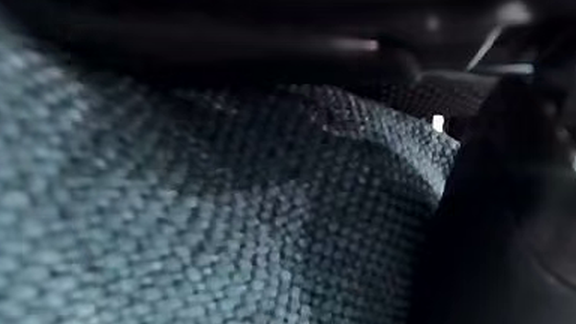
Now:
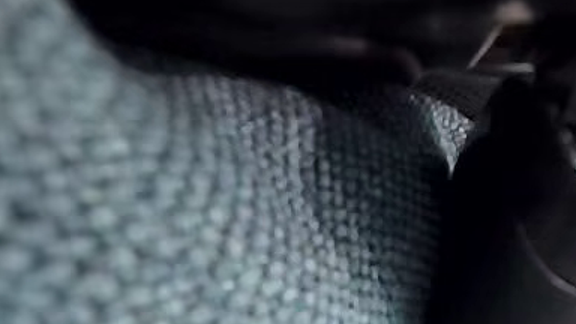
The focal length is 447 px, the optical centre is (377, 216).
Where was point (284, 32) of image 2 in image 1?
on the gripper
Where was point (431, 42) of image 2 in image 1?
on the gripper
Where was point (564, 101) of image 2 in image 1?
on the gripper
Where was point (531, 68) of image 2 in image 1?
on the gripper
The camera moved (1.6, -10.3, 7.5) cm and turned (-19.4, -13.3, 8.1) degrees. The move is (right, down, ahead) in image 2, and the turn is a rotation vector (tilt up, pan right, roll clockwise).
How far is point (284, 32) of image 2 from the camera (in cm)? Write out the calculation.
Match in image 1: it moves with the camera, so can't triangulate
Estimated depth ~ 5.2 cm
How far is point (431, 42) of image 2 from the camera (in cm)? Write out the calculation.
Match in image 1: it moves with the camera, so can't triangulate
Estimated depth ~ 5.4 cm
